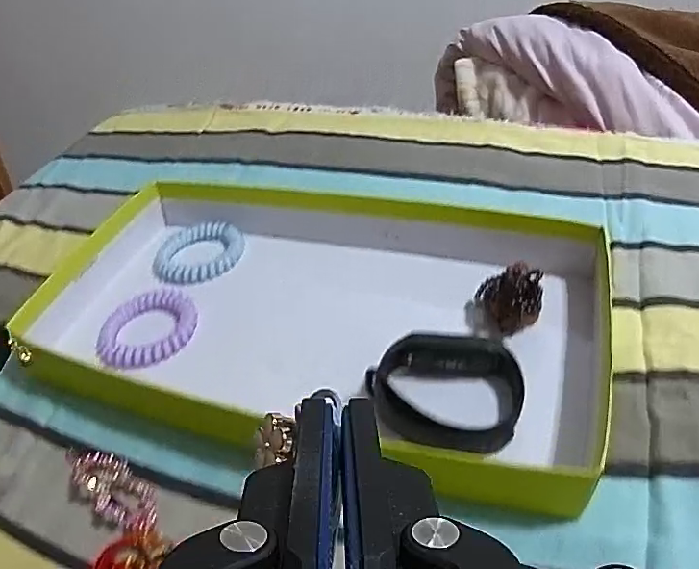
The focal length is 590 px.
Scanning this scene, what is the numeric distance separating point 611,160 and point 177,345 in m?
0.325

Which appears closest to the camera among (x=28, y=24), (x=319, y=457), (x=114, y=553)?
(x=319, y=457)

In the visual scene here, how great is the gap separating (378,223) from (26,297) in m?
0.227

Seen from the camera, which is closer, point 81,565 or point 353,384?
point 81,565

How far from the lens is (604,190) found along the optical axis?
370mm

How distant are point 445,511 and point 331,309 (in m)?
0.127

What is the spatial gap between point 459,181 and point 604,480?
0.236m

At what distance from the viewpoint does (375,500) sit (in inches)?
3.60

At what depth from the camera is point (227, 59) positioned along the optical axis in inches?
51.15

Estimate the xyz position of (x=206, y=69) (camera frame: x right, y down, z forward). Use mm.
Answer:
(-336, -505, 1304)

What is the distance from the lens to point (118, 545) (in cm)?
20.2

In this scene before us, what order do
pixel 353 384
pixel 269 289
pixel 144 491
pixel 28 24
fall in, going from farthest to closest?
1. pixel 28 24
2. pixel 269 289
3. pixel 353 384
4. pixel 144 491

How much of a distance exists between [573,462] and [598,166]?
25.3 centimetres

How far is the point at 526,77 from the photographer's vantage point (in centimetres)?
64.8

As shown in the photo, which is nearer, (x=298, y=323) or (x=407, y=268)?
(x=298, y=323)

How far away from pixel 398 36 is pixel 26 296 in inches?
47.82

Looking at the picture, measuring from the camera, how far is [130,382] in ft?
0.780

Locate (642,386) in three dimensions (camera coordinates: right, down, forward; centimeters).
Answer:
(13.5, 4.7, 24.5)

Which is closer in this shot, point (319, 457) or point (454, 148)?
point (319, 457)

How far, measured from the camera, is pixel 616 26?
61.1 centimetres

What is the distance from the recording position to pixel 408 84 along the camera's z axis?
56.07 inches

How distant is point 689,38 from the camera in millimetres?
587

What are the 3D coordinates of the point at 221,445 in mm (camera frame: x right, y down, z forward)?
(-55, 70, 247)
